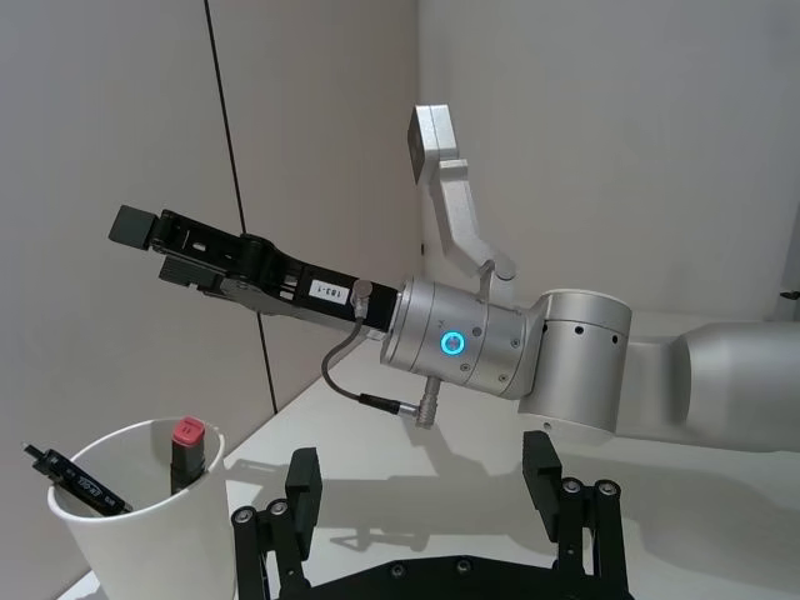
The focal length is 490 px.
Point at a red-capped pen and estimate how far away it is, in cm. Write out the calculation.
Pixel: (186, 446)
Endpoints: (171, 455), (204, 455)
Size in pixels = 204 - 171 = 33 px
Actual size ≈ 1.5 cm
Depth = focal length * actual size / size in pixels = 490 * 1.5 / 33 = 22.3 cm
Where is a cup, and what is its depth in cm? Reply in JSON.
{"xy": [139, 544], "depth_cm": 24.2}
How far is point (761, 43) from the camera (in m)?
0.558
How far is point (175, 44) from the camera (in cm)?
36.1
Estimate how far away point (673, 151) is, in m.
0.630
